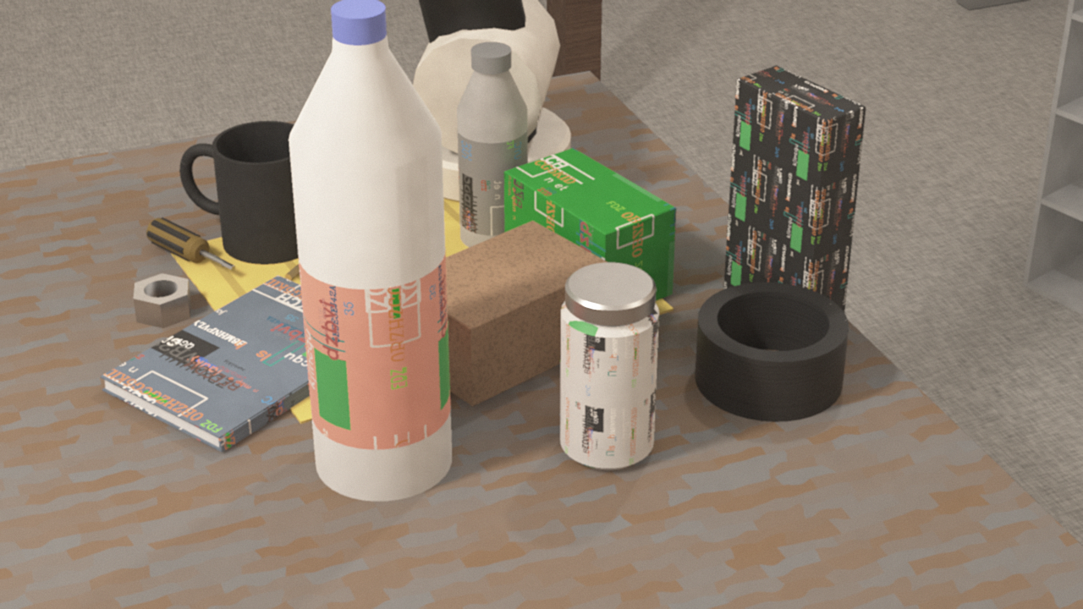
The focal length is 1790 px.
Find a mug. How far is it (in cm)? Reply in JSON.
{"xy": [250, 190], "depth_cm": 133.2}
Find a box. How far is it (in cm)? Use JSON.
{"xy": [793, 183], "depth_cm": 123.0}
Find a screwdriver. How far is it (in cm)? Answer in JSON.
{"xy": [182, 242], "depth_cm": 135.8}
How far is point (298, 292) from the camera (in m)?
1.31
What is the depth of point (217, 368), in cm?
122.2
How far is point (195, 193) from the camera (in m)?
1.39
